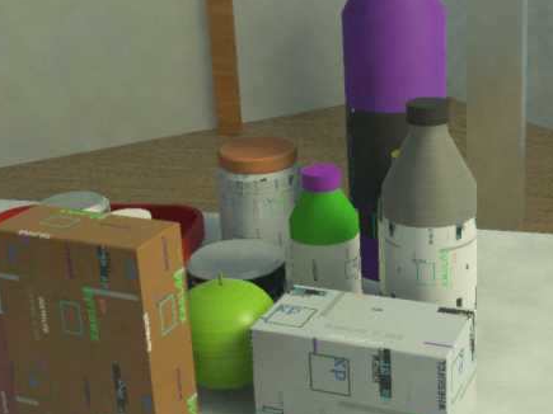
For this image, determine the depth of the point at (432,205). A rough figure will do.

Estimated at 26 inches.

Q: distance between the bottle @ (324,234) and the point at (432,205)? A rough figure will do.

My estimate is 5 inches.

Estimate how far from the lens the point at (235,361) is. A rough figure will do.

It's about 27 inches away.

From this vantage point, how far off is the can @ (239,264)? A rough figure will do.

It's 33 inches away.

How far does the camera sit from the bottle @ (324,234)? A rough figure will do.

Close to 30 inches.

